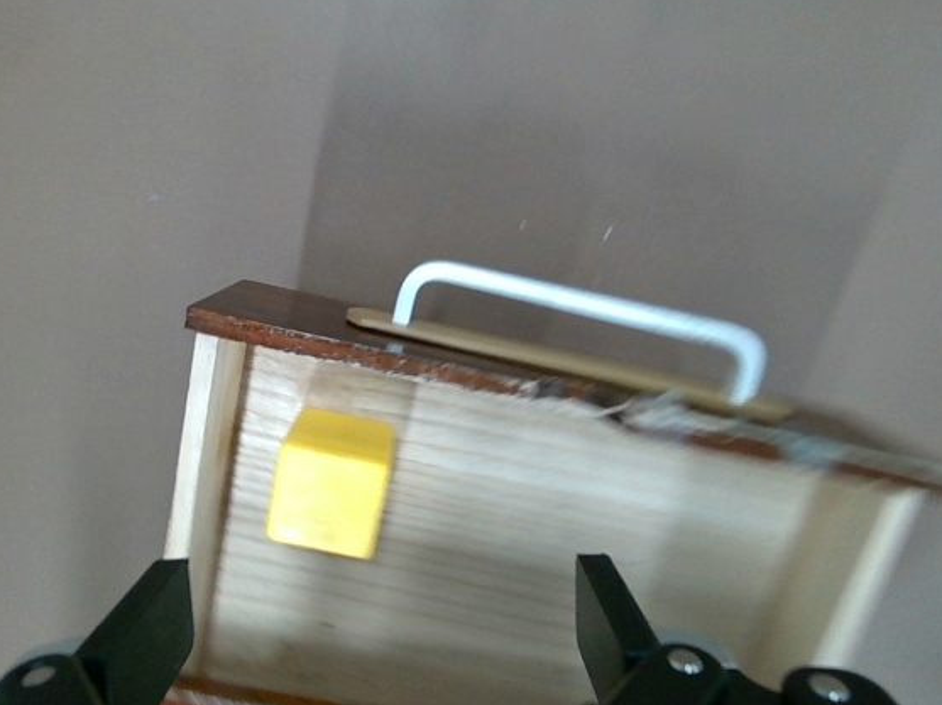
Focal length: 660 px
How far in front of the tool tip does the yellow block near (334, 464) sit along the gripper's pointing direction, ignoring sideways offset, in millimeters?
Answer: 119
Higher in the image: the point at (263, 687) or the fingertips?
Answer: the fingertips
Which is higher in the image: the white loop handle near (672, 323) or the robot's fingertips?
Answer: the white loop handle near (672, 323)
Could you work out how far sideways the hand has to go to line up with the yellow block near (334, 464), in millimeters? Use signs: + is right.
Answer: -28
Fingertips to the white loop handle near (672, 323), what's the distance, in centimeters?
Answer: 23.9
